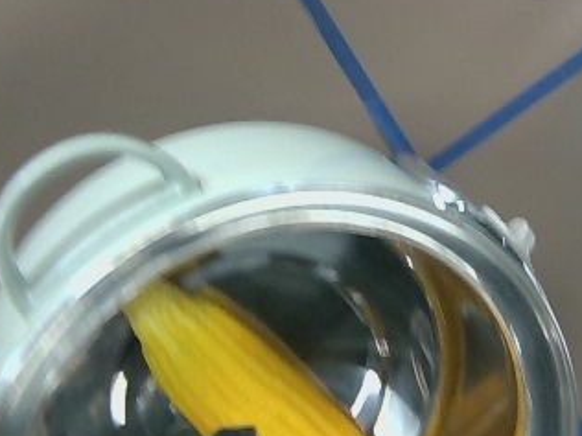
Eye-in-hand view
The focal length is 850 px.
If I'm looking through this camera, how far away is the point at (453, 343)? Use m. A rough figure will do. The distance between the lens and the point at (453, 343) is 0.41m.
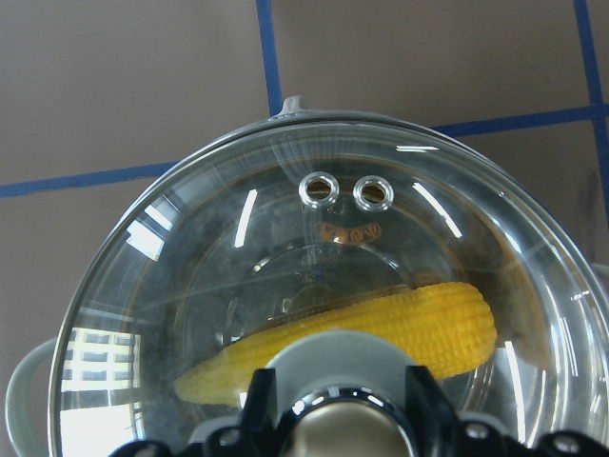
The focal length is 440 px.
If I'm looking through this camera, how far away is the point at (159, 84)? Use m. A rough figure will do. The distance between the lens and the point at (159, 84) is 0.33m.
